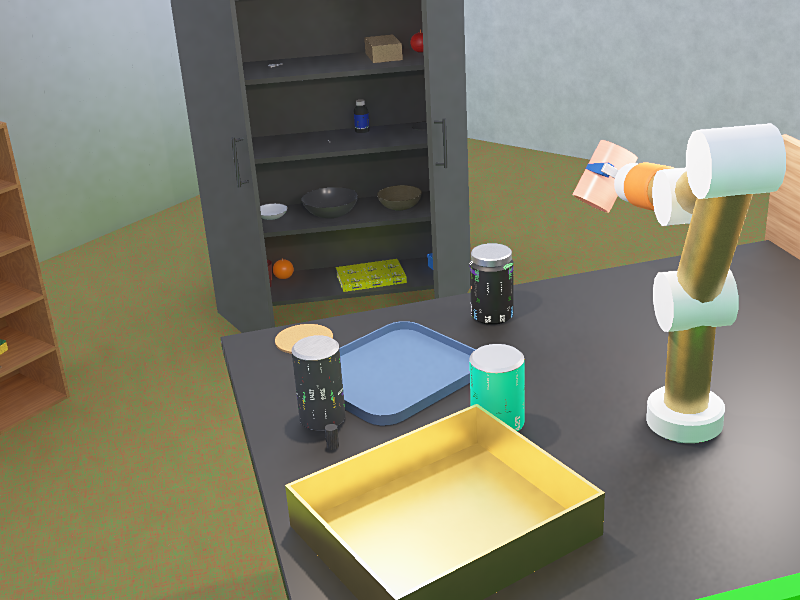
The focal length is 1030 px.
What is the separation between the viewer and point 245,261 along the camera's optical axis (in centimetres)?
319.2

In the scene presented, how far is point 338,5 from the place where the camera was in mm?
3393

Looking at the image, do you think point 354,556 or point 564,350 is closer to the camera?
point 354,556

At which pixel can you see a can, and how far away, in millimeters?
[318,382], 1413 millimeters

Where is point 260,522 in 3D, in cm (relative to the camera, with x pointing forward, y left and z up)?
(252.9, 34.2, -54.5)

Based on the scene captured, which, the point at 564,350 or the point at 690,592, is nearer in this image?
the point at 690,592

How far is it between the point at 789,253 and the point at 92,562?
169.0cm

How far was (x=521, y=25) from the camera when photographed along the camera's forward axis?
468.7 centimetres

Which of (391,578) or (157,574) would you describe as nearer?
(391,578)

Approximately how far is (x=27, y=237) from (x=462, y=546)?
2049 millimetres

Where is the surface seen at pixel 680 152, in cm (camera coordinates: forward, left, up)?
(444.8, -121.0, 63.6)

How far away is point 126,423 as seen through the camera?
2961mm

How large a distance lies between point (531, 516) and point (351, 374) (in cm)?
42.8

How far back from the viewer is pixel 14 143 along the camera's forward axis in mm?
3820

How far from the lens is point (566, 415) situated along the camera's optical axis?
4.773ft

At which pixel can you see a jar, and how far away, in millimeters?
[492, 283], 1666 millimeters

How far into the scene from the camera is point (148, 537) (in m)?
2.50

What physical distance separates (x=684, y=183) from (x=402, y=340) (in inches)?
21.56

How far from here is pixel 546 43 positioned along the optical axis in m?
4.64
